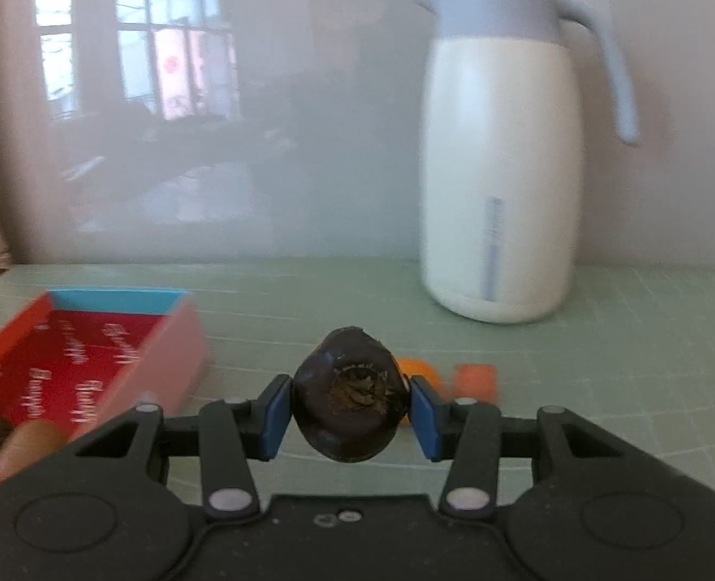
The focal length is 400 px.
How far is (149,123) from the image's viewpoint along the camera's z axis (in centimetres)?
40.6

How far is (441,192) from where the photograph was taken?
27.8 cm

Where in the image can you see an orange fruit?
(422,371)

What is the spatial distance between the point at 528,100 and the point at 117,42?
18.24 inches

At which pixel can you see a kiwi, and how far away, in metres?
(28, 447), 0.149 metres

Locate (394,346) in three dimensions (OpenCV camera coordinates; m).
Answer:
(0.027, 0.040, 0.290)

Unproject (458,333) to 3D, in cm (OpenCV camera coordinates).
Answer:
(7.5, 3.2, 29.6)

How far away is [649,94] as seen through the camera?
0.284m

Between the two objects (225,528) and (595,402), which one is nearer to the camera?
(225,528)

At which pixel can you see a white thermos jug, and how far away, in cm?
(501, 155), 24.0 cm

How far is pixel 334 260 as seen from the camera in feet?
1.394

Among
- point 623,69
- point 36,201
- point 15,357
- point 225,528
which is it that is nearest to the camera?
point 225,528

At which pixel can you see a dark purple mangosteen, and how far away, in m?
[351,401], 0.111 m

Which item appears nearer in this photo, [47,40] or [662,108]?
[662,108]

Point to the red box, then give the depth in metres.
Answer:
(106, 349), 0.297 metres

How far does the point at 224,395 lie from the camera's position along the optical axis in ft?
0.832

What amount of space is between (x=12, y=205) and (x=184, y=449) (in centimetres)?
74.2

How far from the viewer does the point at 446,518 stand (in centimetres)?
5.4

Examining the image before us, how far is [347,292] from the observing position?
1.187 feet

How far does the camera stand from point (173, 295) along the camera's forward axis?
26.5 centimetres

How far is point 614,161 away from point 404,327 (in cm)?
26.8

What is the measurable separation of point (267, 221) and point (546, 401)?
33.8 cm
